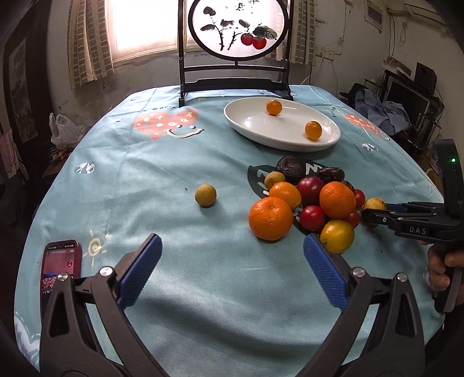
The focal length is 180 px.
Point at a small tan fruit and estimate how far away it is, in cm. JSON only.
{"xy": [205, 194], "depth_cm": 20.7}
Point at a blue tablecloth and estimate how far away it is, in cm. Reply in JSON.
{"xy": [145, 174], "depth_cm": 24.8}
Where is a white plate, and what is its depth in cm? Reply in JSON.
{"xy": [261, 138], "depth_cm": 27.6}
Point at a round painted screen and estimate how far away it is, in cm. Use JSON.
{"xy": [235, 43], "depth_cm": 42.4}
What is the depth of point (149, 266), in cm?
9.0
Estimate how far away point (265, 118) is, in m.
0.397
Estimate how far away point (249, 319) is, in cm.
12.0
